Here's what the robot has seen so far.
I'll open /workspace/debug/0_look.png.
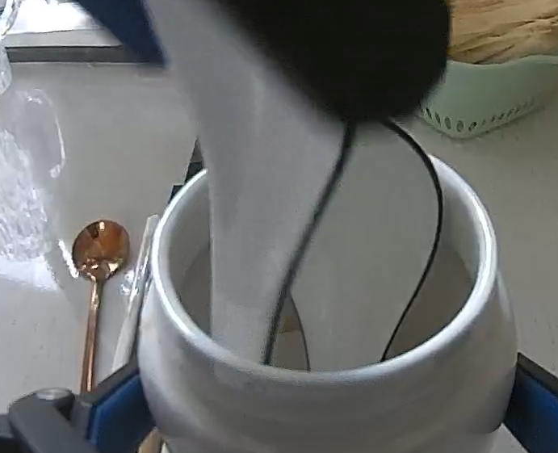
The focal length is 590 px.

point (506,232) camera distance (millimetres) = 275
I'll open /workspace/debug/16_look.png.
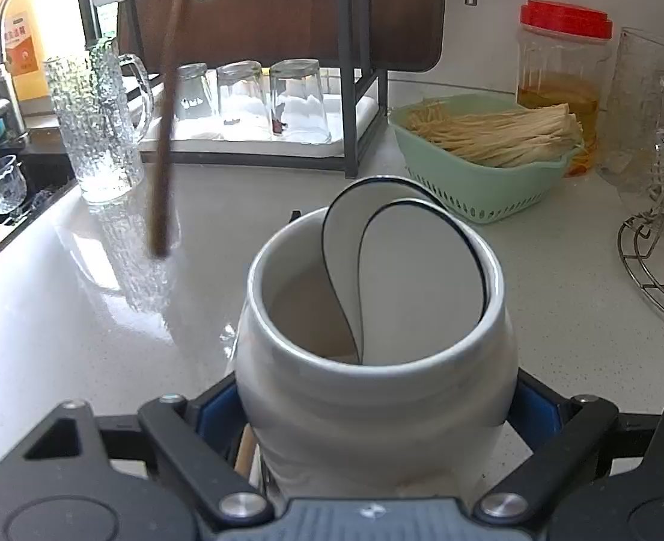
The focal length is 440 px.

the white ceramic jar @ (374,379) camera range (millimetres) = 75
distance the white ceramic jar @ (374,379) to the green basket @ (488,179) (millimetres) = 241
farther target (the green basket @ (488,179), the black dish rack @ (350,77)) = black dish rack
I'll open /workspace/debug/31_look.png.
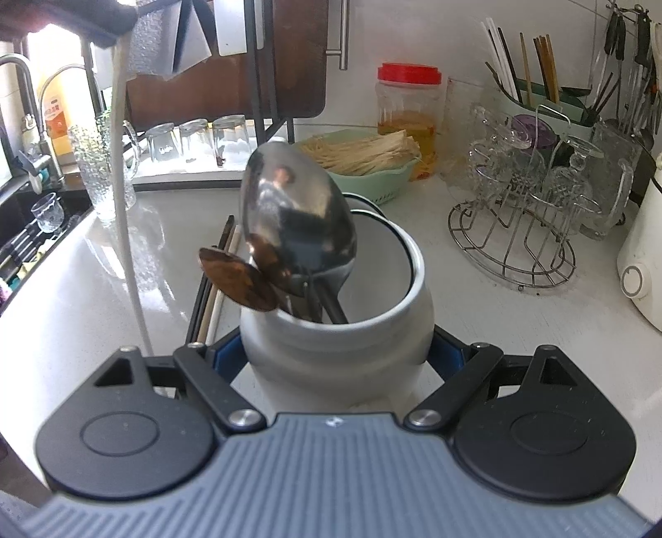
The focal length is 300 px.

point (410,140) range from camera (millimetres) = 317
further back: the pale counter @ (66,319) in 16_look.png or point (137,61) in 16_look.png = point (137,61) in 16_look.png
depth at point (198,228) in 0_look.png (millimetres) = 110
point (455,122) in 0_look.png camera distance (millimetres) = 314
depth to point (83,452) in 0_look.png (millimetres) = 72
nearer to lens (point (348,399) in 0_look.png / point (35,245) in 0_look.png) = point (348,399) in 0_look.png
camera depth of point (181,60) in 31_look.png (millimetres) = 312
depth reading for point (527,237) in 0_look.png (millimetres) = 271
